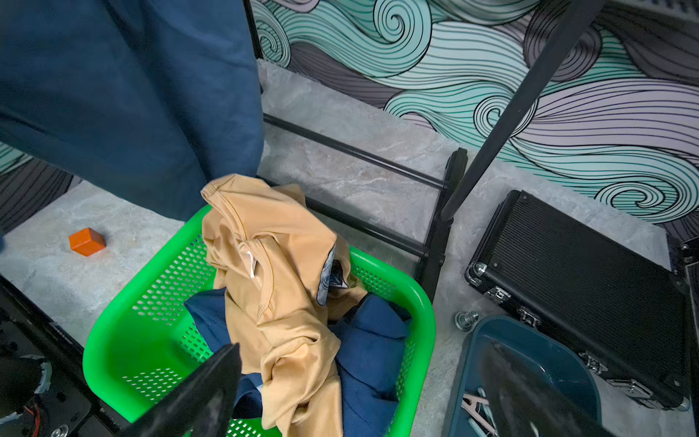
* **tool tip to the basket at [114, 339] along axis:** 0.14 m.
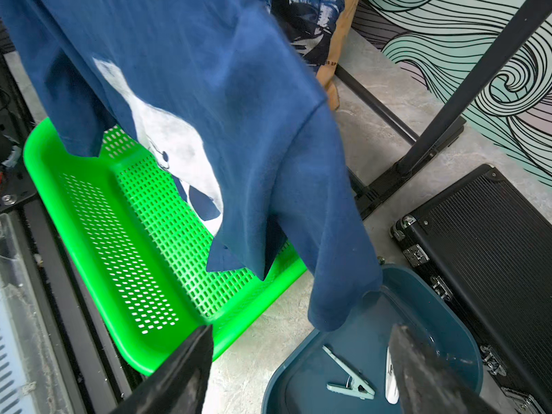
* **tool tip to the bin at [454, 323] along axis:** 0.13 m.
